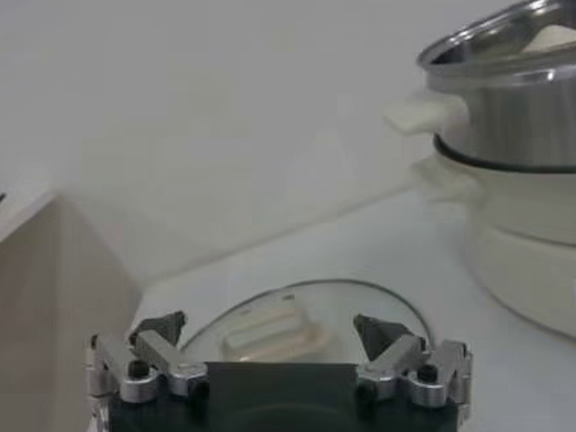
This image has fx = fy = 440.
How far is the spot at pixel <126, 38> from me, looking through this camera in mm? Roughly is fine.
Around 575 mm.
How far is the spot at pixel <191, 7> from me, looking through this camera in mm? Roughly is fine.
Around 568 mm.
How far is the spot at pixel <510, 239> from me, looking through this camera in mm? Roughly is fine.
Around 341 mm.
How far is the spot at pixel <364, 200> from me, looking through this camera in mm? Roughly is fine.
Around 681 mm.
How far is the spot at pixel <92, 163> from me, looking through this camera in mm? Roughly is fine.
Around 633 mm.
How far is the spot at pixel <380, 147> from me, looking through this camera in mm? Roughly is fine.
Around 652 mm.
